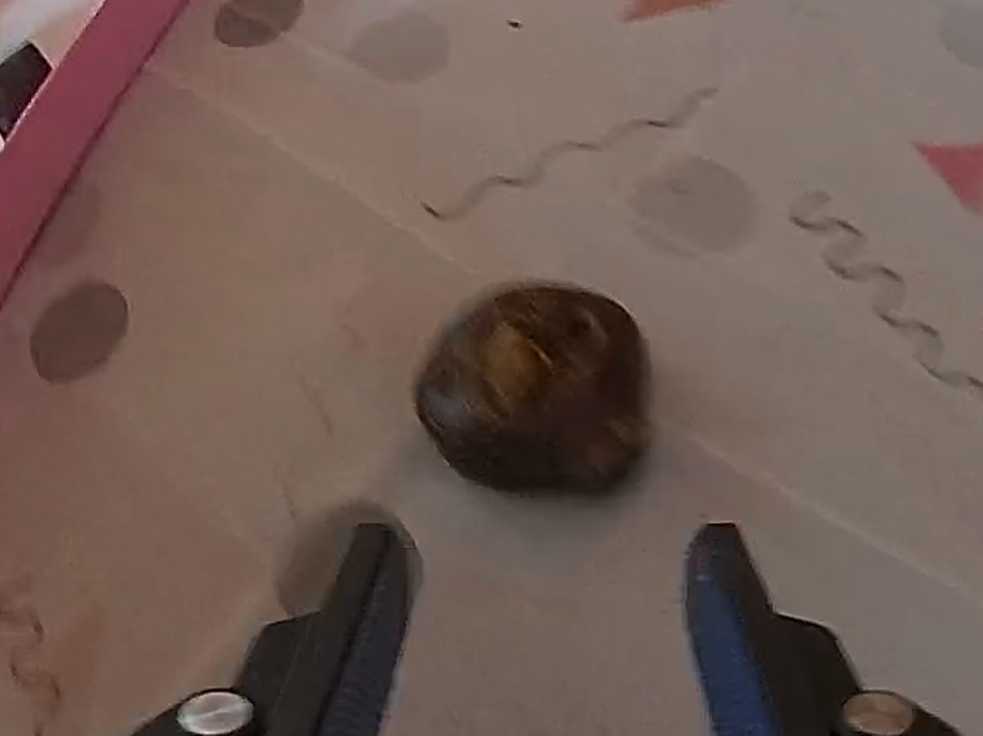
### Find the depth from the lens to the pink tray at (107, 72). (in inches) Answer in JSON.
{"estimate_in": 9.7}

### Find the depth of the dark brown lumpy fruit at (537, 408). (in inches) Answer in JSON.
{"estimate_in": 6.7}

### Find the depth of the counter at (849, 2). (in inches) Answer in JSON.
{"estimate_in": 9.9}

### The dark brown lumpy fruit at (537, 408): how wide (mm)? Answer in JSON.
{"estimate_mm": 50}

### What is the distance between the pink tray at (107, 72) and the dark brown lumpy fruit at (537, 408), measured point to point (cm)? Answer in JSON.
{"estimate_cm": 18.3}

